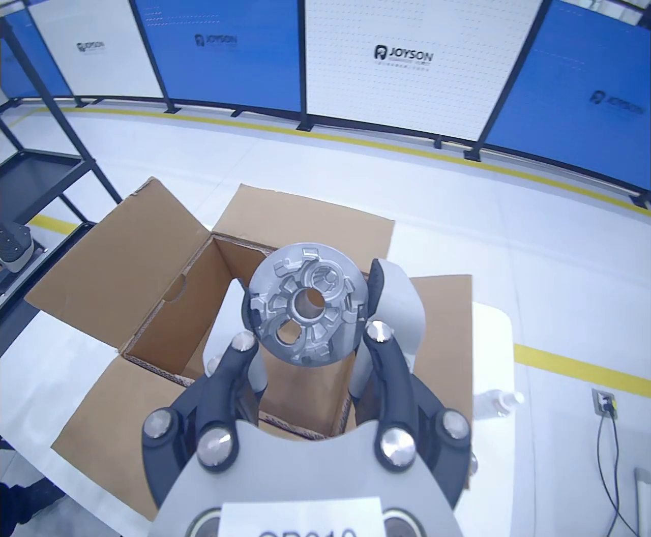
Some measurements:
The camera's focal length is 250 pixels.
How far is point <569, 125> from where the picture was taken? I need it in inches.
Approximately 66.4 in
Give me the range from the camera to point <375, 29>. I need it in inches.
Approximately 64.3 in
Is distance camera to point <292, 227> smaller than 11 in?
No
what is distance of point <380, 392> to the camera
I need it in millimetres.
Approximately 73 mm
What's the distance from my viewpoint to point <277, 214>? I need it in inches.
Approximately 17.2 in
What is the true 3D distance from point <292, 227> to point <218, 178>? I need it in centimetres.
Approximately 164.4 cm
